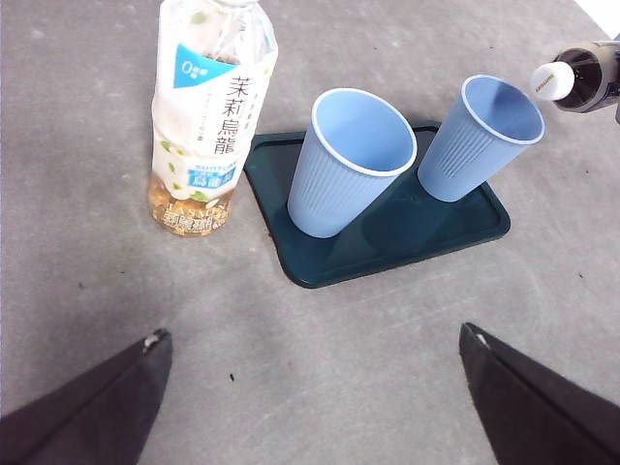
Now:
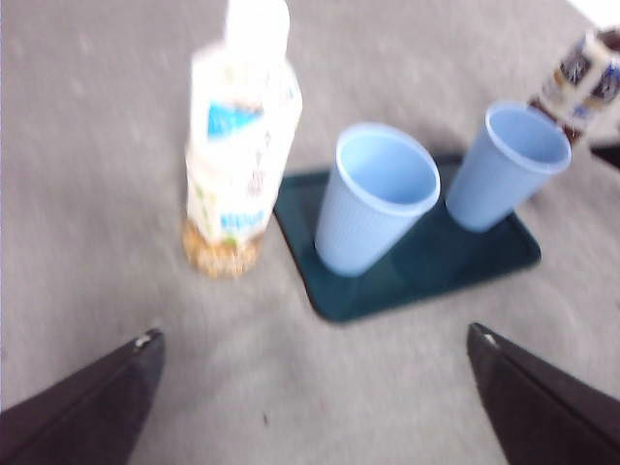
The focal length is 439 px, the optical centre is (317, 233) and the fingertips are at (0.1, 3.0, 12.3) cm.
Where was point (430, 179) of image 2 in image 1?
[407, 143]
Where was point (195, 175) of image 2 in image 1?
[161, 128]
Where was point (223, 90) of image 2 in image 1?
[193, 37]
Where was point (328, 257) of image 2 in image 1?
[300, 218]
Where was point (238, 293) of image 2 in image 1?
[206, 252]
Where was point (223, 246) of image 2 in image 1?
[190, 202]
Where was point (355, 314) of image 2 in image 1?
[325, 276]
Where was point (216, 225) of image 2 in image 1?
[184, 180]
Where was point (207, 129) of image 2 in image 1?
[174, 78]
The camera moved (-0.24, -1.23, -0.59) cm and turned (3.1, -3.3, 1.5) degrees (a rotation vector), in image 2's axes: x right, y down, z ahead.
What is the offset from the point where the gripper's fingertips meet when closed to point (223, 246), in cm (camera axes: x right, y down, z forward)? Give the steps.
Same point in image 1: (190, 202)
Lens distortion: small
With the camera's turn undone = (190, 202) rotated by (-3.1, 3.3, -1.5) degrees = (217, 229)
Disparity in y = 229 - 246 = -17 px
Pixels from centre = 229 - 233 = -4 px
Depth = (focal length × move down - pixels from centre × move ahead) / disparity = (439 × (-1.23) - (-4) × (-0.59)) / (-17) = (-539.97 - 2.36) / (-17) = -542.33 / (-17) = 31.9 cm
Right of the camera = (x - centre x) × depth / focal length = (223 - 317) × 31.9 / 439 = -6.8 cm
Down from the camera = (y - centre y) × depth / focal length = (246 - 233) × 31.9 / 439 = 0.9 cm
From the fingertips = (right, down, depth) - fingertips = (-6.8, 0.9, 31.9) - (0.1, 3.0, 12.3) = (-6.9, -2.1, 19.6) cm
Between the fingers? no
